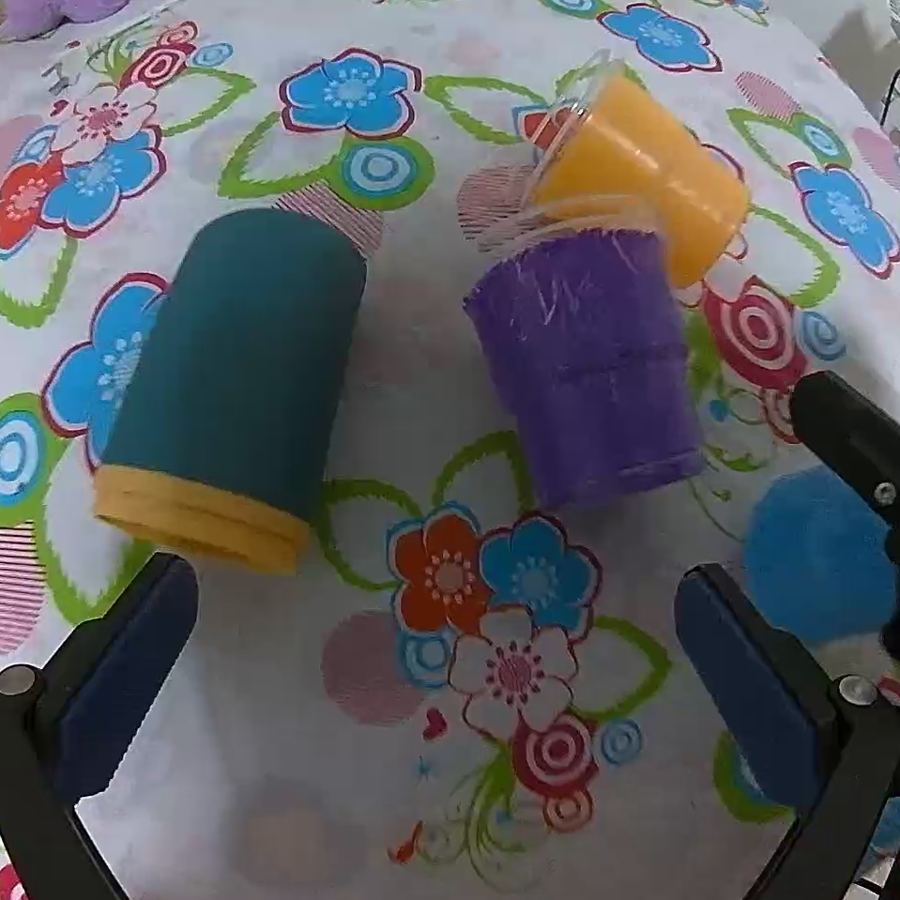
Which is the closer of the two, the orange cup at (x=653, y=181) or the purple cup at (x=587, y=359)? Use a full sentence.
Of the orange cup at (x=653, y=181) and the purple cup at (x=587, y=359), nearest the camera position is the purple cup.
What's the minimum gripper opening that fits around the purple cup at (x=587, y=359)? Give it in meters. Use a full sentence.
The physical width of the purple cup at (x=587, y=359) comes out to 0.059 m.
